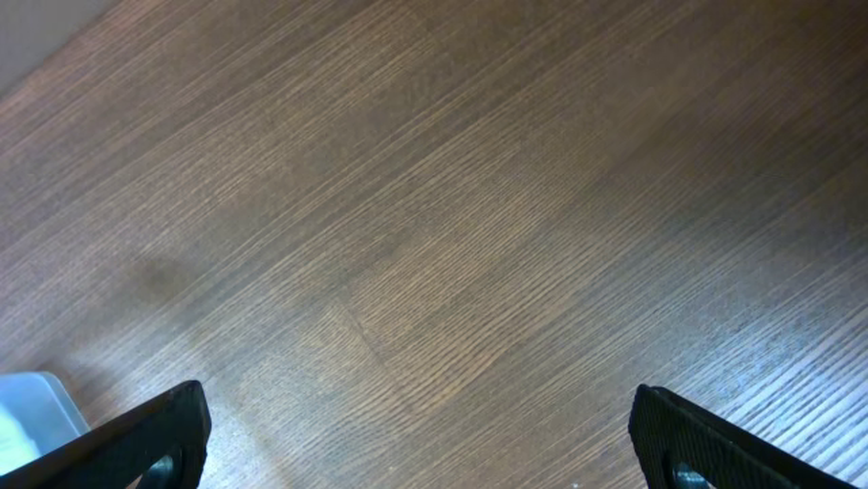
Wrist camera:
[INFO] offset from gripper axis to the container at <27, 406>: left by 10.2 inches, down by 5.5 inches
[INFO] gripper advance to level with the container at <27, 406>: 5.4 inches
